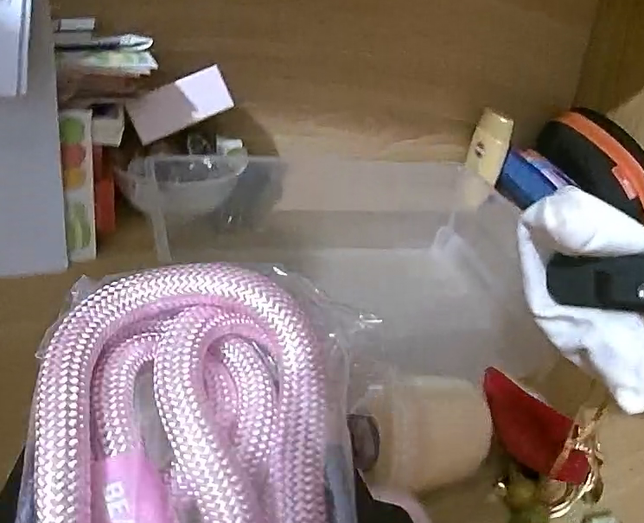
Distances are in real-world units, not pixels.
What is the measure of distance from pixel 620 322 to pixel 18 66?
0.882 ft

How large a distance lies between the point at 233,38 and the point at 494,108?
28.9cm

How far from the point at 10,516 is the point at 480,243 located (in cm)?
38.5

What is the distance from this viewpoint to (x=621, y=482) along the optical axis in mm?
289

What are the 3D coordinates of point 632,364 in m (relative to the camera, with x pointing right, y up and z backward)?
(0.114, -0.031, -0.167)

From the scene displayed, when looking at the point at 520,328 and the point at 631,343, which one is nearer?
the point at 631,343

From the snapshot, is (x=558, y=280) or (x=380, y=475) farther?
(x=380, y=475)

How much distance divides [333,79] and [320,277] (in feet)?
0.632

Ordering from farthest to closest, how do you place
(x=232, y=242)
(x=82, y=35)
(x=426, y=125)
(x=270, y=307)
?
1. (x=426, y=125)
2. (x=232, y=242)
3. (x=82, y=35)
4. (x=270, y=307)

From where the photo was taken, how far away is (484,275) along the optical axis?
1.320 feet

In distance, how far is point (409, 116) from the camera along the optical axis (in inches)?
20.31

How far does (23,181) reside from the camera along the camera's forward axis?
0.940 ft

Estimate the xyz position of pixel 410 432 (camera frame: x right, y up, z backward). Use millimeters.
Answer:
(38, -67, -206)

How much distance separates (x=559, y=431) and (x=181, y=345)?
235 mm

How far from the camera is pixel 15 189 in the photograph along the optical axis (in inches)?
11.31

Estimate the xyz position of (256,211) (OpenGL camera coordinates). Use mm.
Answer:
(-47, 37, -388)

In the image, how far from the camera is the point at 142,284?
123 mm

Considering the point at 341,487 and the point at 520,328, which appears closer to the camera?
the point at 341,487

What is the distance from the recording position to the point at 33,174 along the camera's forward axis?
0.939ft

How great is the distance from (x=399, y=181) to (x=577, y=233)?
9.91 inches

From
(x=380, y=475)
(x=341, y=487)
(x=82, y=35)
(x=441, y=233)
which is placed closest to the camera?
(x=341, y=487)

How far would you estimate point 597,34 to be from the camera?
1.709ft

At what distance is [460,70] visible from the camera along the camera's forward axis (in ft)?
1.655
